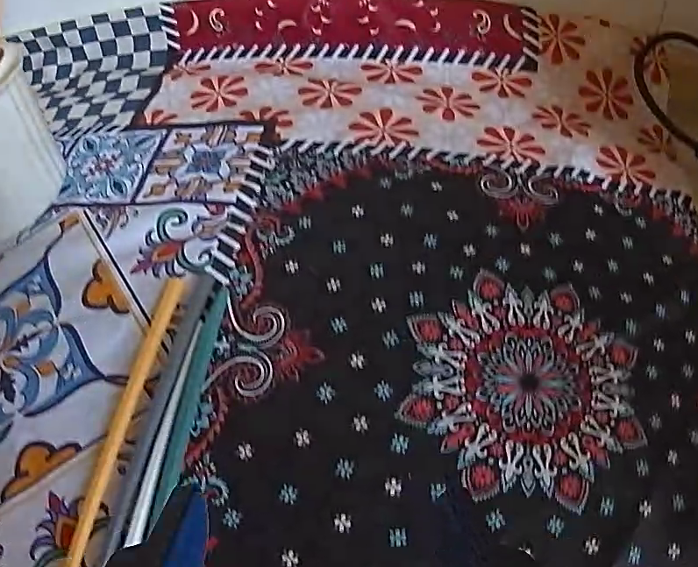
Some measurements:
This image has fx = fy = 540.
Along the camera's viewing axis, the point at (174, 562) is 8.4 cm out.
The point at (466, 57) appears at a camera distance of 33.6 cm.
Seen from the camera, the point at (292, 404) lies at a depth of 20.4 cm.
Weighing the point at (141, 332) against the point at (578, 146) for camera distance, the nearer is the point at (141, 332).
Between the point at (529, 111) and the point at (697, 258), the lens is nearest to the point at (697, 258).
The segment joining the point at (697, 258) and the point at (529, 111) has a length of 13.7 cm.
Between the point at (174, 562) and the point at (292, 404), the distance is 12.1 cm.
